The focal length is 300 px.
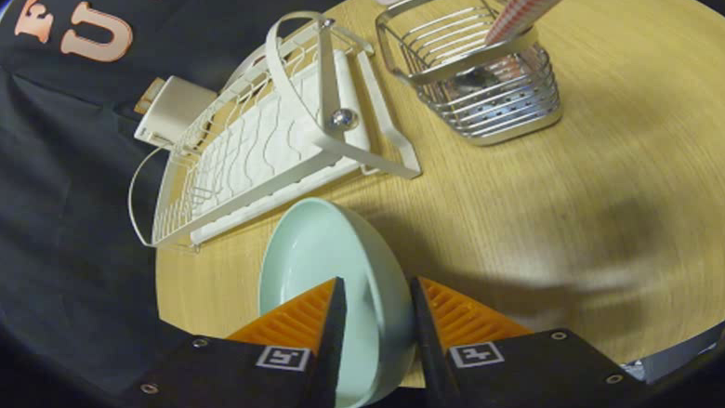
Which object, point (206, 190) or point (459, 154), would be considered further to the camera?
point (206, 190)

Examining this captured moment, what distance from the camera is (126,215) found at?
0.86 metres

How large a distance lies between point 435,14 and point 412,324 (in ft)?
1.17

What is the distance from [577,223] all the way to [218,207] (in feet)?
0.98

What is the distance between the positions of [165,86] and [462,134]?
2.218 feet

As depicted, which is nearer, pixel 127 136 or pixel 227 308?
pixel 227 308

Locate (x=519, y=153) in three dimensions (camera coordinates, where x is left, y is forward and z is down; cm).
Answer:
(-10.8, 18.8, -3.8)

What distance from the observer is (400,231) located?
0.24 meters

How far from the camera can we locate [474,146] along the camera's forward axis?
0.21 m

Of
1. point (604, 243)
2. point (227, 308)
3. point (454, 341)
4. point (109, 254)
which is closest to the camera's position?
point (454, 341)

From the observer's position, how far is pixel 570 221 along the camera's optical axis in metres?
0.16

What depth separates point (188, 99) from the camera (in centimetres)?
59.1

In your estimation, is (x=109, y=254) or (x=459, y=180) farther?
(x=109, y=254)

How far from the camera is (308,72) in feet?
1.25

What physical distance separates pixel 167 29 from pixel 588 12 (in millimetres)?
840

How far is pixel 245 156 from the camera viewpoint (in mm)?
420

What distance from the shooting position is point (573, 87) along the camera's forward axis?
0.555 ft

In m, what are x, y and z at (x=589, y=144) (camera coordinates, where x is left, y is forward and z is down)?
(-0.150, 0.156, -0.041)

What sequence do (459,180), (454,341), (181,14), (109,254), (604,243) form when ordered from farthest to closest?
(109,254)
(181,14)
(459,180)
(604,243)
(454,341)

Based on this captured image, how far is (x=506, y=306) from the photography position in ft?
0.56

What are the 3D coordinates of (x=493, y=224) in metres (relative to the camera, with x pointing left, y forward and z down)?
(-0.087, 0.191, 0.017)

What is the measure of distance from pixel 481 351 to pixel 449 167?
6.74 inches

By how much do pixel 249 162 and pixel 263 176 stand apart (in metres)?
0.06
